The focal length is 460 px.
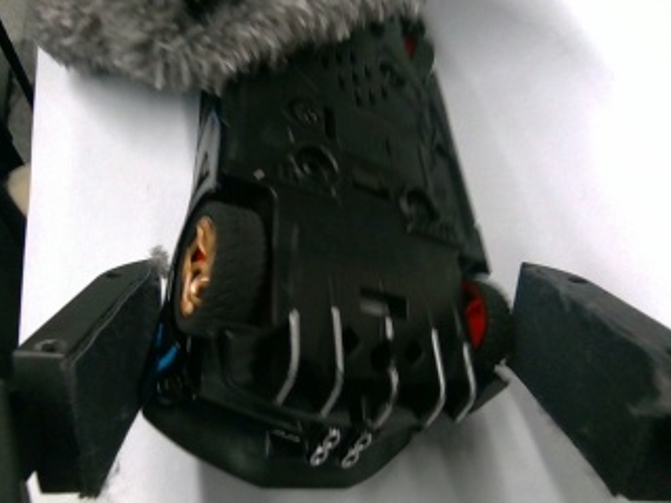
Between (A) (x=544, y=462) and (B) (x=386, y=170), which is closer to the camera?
(B) (x=386, y=170)

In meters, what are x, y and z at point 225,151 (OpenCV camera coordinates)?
(-0.017, -0.016, 0.070)

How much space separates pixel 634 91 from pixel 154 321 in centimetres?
16.7

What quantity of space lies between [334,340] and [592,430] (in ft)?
0.147

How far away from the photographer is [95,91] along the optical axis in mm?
168

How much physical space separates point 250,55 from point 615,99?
5.01 inches

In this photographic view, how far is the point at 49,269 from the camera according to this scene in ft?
0.441

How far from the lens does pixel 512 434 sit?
11.3cm

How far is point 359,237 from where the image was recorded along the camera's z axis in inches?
2.96

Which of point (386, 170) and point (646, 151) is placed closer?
point (386, 170)

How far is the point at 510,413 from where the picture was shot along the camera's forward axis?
115 mm

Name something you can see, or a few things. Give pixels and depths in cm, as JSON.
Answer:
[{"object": "car", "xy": [349, 242], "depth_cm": 7.3}, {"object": "orange-hubbed wheel", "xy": [208, 269], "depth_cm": 6.0}]

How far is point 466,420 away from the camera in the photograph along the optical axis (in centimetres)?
11.5

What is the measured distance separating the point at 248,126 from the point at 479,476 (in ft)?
0.308

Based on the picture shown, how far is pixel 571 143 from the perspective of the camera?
0.497 feet

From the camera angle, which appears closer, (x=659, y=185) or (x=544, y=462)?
(x=544, y=462)

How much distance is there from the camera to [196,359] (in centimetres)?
7.0

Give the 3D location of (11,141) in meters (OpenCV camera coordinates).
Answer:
(-0.316, -0.108, 0.413)
